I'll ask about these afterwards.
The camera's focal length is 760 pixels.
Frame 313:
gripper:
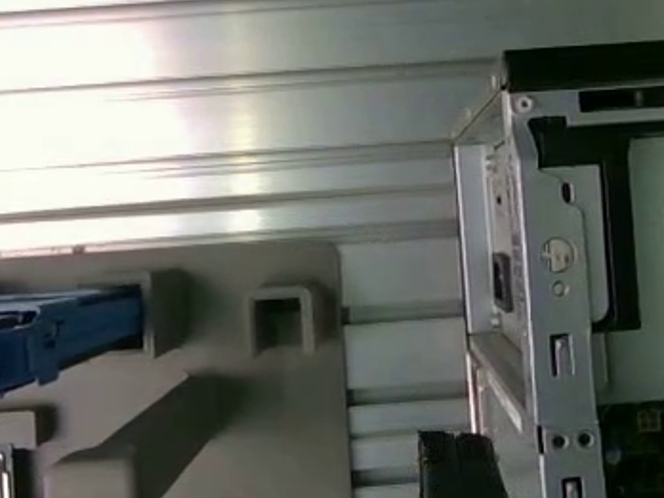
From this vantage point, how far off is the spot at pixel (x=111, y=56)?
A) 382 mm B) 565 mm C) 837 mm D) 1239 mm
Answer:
A
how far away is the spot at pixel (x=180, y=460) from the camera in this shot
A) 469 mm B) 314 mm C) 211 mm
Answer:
B
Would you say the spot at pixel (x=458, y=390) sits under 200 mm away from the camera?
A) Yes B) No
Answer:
B
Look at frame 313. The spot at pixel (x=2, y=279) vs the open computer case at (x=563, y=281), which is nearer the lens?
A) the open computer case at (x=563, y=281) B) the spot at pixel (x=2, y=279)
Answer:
A
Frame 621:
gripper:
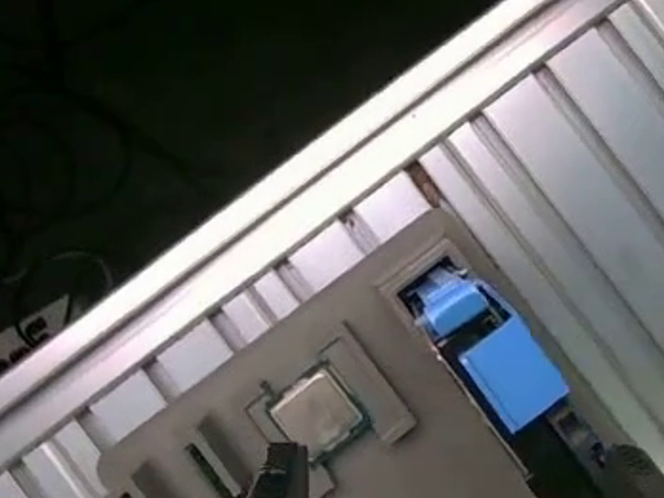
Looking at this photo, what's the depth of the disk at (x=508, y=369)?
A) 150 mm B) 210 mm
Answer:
B
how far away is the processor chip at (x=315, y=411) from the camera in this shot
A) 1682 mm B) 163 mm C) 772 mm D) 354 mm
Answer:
D
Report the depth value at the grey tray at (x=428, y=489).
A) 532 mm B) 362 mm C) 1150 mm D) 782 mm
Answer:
B
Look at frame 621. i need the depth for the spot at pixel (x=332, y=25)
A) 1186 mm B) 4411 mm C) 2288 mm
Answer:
A
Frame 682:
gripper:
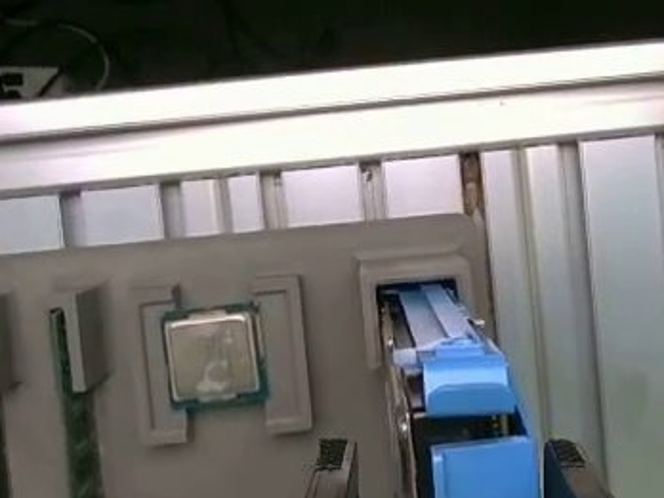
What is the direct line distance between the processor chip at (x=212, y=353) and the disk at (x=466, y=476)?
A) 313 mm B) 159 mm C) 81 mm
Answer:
B
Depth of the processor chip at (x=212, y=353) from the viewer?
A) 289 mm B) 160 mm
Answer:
A
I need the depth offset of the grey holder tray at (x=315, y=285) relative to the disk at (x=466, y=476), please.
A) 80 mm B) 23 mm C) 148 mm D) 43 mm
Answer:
C
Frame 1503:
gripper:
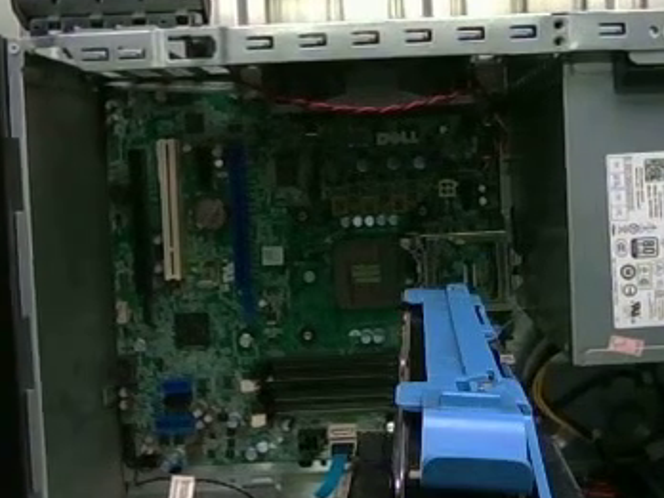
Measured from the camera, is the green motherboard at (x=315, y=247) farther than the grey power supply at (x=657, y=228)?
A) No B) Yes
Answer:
B
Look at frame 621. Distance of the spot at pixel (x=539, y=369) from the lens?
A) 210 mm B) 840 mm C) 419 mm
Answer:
A
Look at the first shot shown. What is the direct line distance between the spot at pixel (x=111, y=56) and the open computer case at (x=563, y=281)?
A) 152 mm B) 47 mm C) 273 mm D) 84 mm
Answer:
C
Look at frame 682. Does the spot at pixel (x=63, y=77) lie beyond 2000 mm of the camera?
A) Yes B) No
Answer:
B
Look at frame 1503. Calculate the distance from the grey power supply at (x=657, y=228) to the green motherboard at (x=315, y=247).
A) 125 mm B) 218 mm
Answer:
B
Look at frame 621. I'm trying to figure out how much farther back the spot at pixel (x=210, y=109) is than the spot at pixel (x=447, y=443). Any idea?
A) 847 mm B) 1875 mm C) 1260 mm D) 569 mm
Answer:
A
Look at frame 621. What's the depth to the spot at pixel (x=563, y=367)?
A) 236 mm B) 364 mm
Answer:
B
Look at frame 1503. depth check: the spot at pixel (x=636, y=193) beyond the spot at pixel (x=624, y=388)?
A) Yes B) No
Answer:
B
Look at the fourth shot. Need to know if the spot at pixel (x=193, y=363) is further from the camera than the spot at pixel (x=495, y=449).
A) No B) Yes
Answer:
B
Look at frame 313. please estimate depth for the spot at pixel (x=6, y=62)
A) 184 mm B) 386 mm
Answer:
B
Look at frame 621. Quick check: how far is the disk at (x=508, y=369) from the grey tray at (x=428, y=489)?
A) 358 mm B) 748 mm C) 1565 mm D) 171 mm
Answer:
D
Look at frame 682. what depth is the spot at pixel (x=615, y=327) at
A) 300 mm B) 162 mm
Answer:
A
